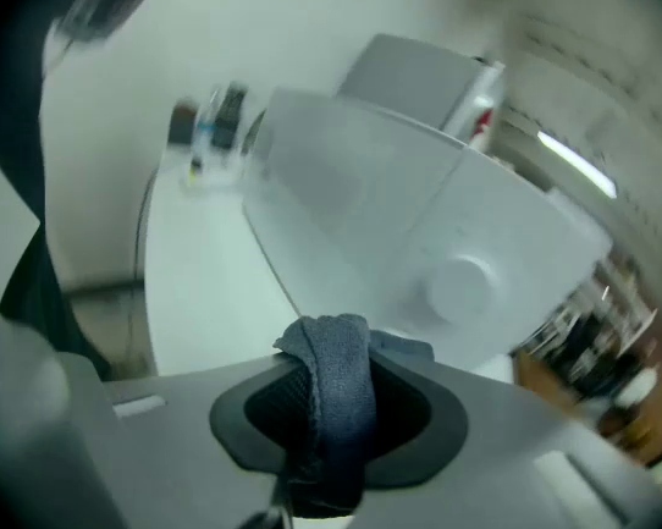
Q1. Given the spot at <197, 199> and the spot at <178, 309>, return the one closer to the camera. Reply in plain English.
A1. The nearer one is the spot at <178, 309>.

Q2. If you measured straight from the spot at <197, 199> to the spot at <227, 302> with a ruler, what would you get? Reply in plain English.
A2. I'd say 0.293 m.

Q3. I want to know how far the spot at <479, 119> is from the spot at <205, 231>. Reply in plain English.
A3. ~0.975 m

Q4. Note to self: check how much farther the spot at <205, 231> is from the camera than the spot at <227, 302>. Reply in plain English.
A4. Around 0.073 m deeper.

